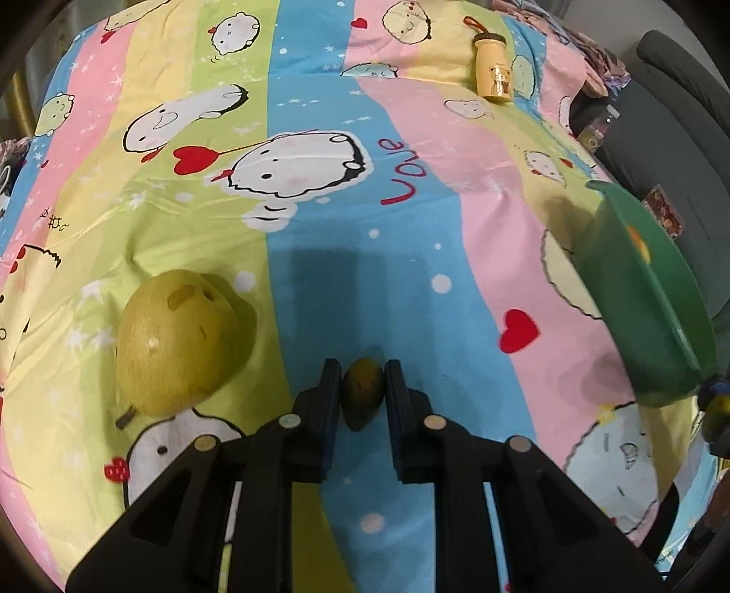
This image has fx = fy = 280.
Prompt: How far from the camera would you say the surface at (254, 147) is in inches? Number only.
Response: 7.4

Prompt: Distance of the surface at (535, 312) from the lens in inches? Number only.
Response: 5.8

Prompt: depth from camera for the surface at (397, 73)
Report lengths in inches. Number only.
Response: 14.6

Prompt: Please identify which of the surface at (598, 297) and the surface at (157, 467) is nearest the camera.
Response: surface at (157, 467)

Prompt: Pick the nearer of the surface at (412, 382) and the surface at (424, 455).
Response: surface at (424, 455)

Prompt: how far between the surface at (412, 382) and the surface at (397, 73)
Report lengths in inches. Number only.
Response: 19.6

